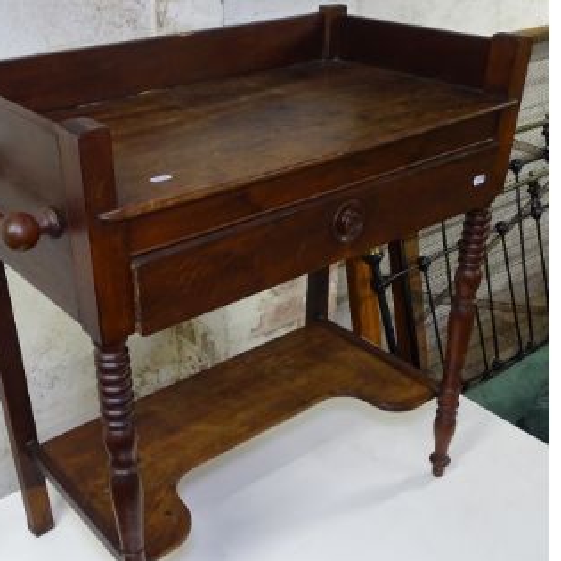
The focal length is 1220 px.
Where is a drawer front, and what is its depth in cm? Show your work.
Pixel: (305, 237)
Endpoints: (138, 298), (490, 170)
Apparent size = sqrt((490 - 138)**2 + (298 - 170)**2) = 375 px
Physical size ~ 52.5 cm
Distance = focal length * physical size / apparent size = 1220 * 52.5 / 375 = 170.8 cm
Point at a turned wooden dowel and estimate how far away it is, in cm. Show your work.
Pixel: (458, 330)
Endpoints: (437, 476), (479, 209)
Apparent size = sqrt((479 - 437)**2 + (476 - 209)**2) = 270 px
Physical size ~ 46.5 cm
Distance = focal length * physical size / apparent size = 1220 * 46.5 / 270 = 210.1 cm
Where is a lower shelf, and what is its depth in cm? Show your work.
Pixel: (227, 422)
Endpoints: (66, 494), (380, 351)
Apparent size = sqrt((380 - 66)**2 + (494 - 351)**2) = 345 px
Physical size ~ 62.5 cm
Distance = focal length * physical size / apparent size = 1220 * 62.5 / 345 = 221.0 cm
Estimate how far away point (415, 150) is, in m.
1.78
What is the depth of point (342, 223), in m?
1.75
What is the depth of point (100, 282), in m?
1.54
